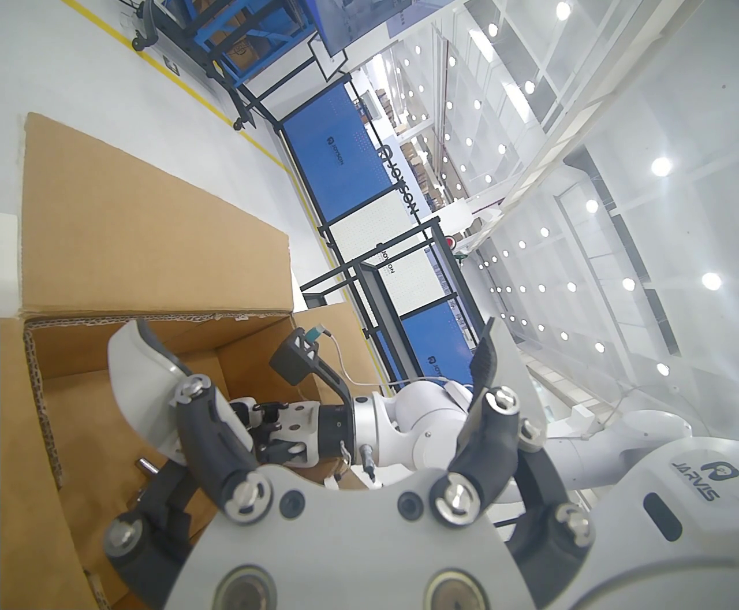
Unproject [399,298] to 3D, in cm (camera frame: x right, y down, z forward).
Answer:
(52.9, -12.8, 320.0)

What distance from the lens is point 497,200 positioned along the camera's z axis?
5.232 m

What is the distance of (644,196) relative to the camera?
11.392 ft

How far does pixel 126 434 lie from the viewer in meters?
0.287

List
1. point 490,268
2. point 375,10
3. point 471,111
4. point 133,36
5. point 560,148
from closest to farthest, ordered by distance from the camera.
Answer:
point 133,36 < point 375,10 < point 560,148 < point 471,111 < point 490,268

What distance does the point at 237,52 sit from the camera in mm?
2390

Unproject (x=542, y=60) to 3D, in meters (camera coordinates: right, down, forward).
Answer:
(2.589, -3.407, 3.459)

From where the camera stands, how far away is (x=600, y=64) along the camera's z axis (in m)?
2.889

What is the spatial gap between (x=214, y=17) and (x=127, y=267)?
3.078 metres

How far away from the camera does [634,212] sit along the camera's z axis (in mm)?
3647

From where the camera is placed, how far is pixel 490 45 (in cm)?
375.7

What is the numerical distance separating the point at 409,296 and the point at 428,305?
242mm

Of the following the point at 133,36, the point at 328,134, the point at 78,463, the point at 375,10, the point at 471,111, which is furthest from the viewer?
the point at 471,111

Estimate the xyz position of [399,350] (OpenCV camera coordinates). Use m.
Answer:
(0.189, 0.166, 1.142)

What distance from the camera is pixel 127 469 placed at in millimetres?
274

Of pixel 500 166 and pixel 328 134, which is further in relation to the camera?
pixel 500 166

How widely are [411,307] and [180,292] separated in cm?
304.8

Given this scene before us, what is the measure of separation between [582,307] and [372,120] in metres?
5.114

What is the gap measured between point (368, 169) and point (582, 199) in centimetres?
374.2

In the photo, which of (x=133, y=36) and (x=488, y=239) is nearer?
(x=133, y=36)

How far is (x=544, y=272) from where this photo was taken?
5.636 m

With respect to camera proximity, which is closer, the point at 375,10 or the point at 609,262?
the point at 375,10

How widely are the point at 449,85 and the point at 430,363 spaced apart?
4875 mm
